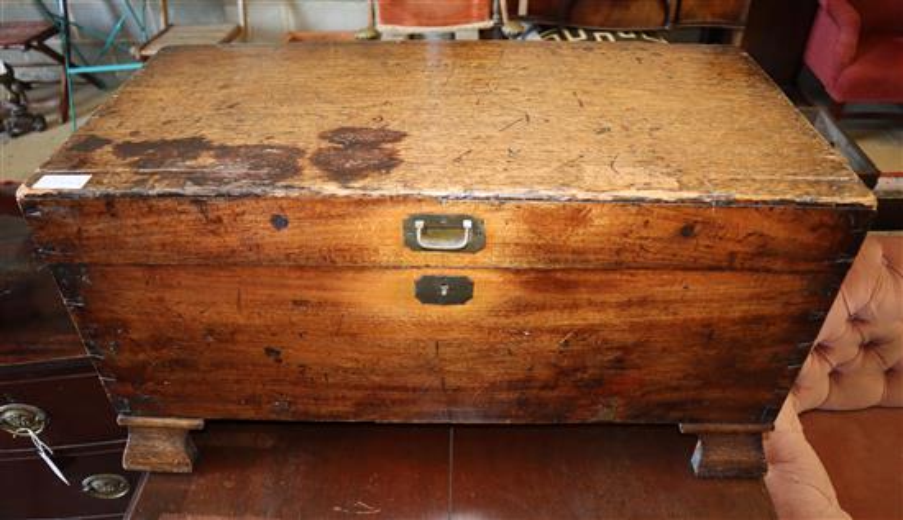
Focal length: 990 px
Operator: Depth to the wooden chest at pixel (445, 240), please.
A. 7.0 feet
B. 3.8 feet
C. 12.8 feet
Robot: B
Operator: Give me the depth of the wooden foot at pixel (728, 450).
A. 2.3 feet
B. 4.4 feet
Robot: B
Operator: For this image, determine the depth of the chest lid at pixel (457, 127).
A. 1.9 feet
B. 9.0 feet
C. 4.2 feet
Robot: C
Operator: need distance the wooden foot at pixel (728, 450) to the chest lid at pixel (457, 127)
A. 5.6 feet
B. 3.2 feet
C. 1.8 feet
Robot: C
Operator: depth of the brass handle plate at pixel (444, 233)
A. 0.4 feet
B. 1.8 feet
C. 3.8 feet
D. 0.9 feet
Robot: C
